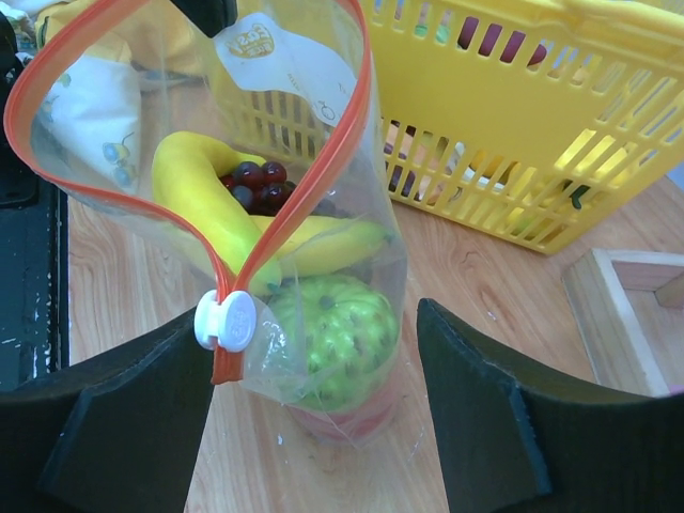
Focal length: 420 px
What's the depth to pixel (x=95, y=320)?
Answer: 13.2 inches
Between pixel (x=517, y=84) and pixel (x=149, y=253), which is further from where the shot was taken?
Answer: pixel (x=149, y=253)
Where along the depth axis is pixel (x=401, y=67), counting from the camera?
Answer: 12.3 inches
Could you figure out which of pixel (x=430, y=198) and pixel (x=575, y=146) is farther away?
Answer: pixel (x=430, y=198)
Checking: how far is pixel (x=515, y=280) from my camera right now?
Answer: 16.3 inches
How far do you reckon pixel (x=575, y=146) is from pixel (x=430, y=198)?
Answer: 5.5 inches
